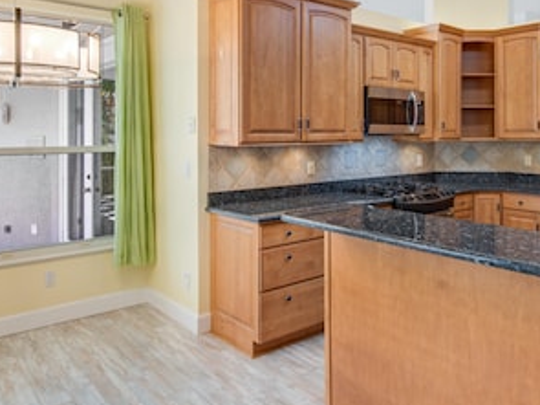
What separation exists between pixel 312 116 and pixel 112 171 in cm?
177

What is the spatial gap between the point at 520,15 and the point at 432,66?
1.31m

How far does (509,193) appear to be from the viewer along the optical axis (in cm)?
460

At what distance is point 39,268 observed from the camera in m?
4.02

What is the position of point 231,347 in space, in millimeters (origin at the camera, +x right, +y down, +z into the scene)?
(-245, 973, 3584)

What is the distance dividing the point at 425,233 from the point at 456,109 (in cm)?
341

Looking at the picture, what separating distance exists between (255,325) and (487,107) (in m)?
3.26

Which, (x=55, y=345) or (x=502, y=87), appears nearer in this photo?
(x=55, y=345)

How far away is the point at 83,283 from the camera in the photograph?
421 cm

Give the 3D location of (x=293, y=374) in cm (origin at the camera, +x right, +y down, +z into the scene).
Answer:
(17, 103, 317)

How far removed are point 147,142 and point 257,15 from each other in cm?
143

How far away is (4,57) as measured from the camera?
198 cm

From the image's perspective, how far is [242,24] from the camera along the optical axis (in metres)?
3.25

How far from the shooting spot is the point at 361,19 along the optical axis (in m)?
4.77

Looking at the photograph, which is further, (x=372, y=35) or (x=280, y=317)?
(x=372, y=35)

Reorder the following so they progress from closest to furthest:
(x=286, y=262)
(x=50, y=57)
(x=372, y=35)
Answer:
(x=50, y=57)
(x=286, y=262)
(x=372, y=35)

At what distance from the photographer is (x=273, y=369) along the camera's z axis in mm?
3254

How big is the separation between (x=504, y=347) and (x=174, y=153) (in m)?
2.87

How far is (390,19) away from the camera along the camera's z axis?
4.92 m

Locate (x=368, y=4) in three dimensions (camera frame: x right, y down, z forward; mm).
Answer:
(1510, -3003, 6927)

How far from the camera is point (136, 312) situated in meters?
4.27

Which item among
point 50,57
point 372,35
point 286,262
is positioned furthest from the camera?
point 372,35

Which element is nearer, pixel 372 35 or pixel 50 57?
pixel 50 57
